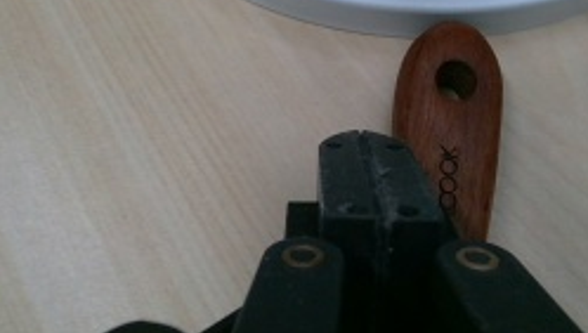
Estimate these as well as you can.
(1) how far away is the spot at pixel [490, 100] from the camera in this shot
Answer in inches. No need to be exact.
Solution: 4
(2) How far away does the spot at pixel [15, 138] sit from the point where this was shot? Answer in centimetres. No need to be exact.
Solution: 13
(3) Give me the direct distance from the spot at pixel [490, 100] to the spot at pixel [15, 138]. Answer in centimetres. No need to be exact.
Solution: 11
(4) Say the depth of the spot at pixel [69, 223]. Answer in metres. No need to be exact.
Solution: 0.12
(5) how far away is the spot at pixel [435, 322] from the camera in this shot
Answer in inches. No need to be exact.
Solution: 3
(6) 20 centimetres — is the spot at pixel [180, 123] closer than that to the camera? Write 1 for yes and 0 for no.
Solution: 1
